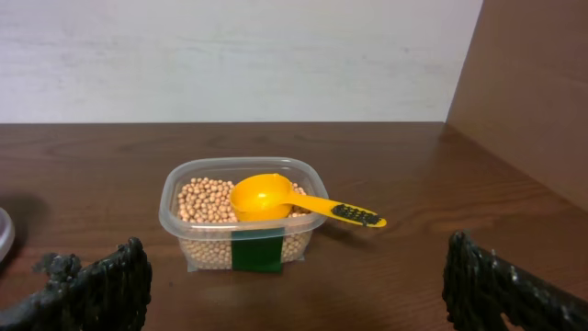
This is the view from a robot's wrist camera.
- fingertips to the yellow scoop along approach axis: 18.4 cm
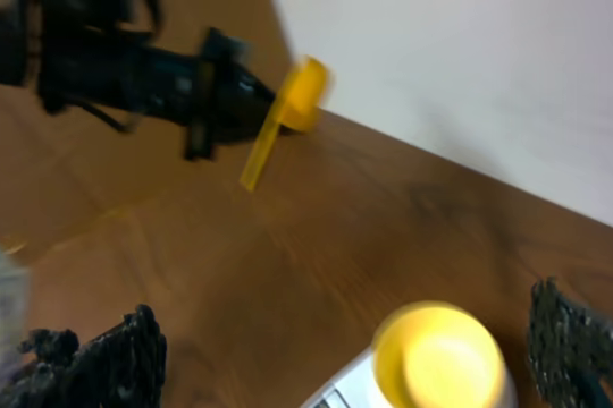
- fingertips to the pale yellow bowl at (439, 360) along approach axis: 20.7 cm
